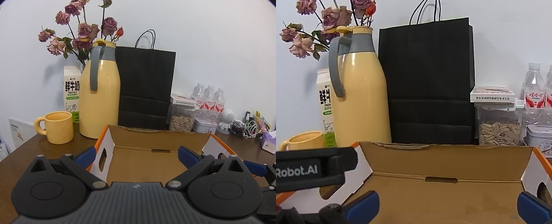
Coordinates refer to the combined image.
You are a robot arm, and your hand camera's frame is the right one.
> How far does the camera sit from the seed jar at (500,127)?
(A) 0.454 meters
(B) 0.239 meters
(A) 0.454 meters
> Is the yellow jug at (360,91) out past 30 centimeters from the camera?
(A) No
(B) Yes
(B) Yes
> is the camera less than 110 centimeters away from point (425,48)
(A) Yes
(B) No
(A) Yes
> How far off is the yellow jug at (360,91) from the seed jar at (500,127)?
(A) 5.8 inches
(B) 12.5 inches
(B) 12.5 inches
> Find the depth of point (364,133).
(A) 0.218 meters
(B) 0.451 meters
(B) 0.451 meters
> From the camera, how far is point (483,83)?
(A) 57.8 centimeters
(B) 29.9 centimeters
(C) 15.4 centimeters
(A) 57.8 centimeters
